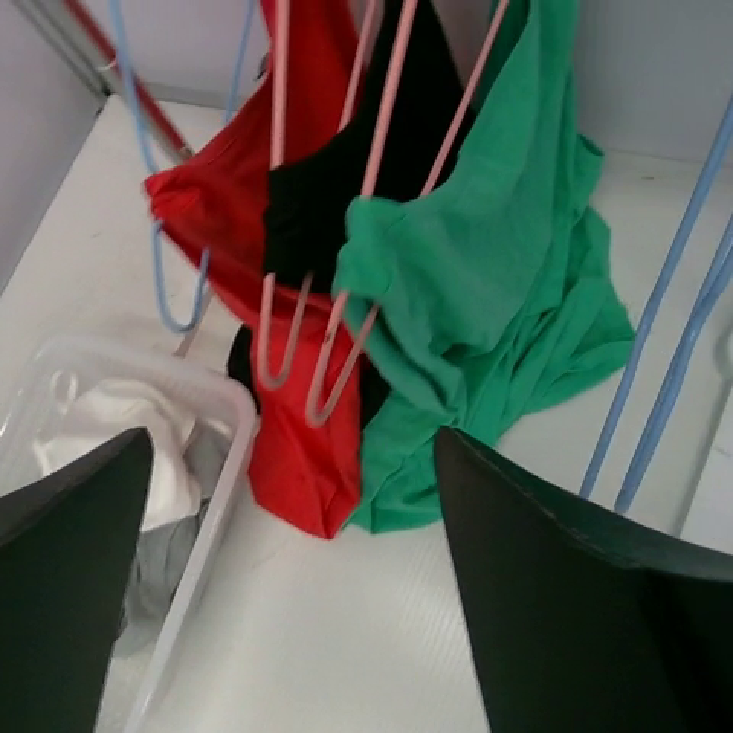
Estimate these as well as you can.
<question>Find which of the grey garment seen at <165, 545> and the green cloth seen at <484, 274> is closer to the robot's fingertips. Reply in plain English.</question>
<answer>Closest is the green cloth.</answer>
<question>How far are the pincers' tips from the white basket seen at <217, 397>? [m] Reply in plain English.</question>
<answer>I estimate 0.384 m.</answer>
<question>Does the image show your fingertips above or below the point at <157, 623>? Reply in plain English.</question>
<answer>The fingertips appear above the point at <157, 623> in the image.</answer>
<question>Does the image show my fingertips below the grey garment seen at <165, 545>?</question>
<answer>No.</answer>
